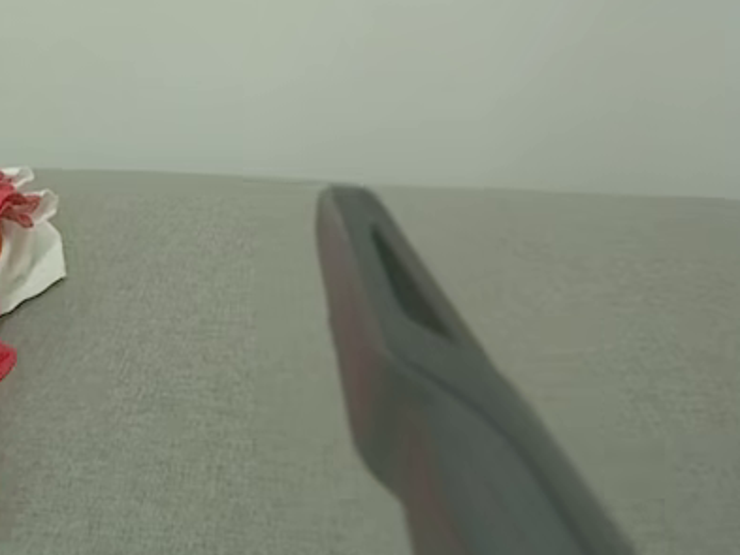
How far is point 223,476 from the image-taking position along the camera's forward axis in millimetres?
316

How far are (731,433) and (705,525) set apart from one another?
50mm

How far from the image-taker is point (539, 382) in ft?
1.23

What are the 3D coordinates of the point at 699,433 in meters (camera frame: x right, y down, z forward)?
(0.110, 0.053, 0.357)

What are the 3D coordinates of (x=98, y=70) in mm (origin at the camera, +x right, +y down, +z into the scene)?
(-208, -163, 682)

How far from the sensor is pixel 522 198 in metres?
0.54

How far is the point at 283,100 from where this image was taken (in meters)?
0.70

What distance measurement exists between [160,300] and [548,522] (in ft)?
1.14

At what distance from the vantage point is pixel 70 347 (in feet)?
1.22

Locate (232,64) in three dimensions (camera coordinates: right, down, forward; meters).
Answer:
(-0.101, -0.163, 0.684)

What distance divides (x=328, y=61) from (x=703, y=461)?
1.410 ft

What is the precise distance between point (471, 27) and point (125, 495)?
0.48m

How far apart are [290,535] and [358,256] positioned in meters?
0.22

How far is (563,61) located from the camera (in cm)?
69.1

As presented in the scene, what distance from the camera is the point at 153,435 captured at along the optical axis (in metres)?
0.33

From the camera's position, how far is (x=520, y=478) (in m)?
0.08

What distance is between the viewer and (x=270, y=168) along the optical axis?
0.72m
